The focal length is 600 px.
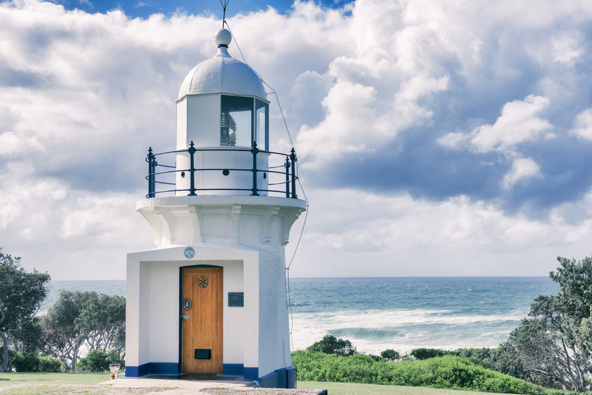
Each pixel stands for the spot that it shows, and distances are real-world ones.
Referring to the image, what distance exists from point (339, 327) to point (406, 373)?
39472 mm

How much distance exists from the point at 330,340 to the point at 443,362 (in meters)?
11.5

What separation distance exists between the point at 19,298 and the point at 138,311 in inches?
726

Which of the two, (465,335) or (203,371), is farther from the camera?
(465,335)

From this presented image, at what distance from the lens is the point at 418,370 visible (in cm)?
2075

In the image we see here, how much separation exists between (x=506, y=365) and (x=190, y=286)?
766 inches

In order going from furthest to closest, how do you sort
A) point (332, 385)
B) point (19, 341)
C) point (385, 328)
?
1. point (385, 328)
2. point (19, 341)
3. point (332, 385)

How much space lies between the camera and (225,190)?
10961mm

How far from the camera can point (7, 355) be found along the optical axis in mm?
24047

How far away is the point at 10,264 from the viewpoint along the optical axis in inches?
1049

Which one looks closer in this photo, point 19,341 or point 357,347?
point 19,341

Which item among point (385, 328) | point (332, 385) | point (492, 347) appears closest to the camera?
point (332, 385)

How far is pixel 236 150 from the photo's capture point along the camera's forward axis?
11125 mm

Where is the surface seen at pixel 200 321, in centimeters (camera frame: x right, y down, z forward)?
(-171, 223, 1074)

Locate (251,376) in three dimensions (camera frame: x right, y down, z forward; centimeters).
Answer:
(-75, 299, 997)

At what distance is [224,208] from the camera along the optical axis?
10617 millimetres

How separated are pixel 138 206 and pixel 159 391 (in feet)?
12.1

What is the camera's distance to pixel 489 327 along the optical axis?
2319 inches

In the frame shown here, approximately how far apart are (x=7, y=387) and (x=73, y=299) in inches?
1087

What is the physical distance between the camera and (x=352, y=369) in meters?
20.9

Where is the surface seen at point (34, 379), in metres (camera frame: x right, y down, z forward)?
(-6.72, 4.68, 15.35)

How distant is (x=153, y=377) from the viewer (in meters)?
10.5

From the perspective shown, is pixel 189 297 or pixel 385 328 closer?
pixel 189 297
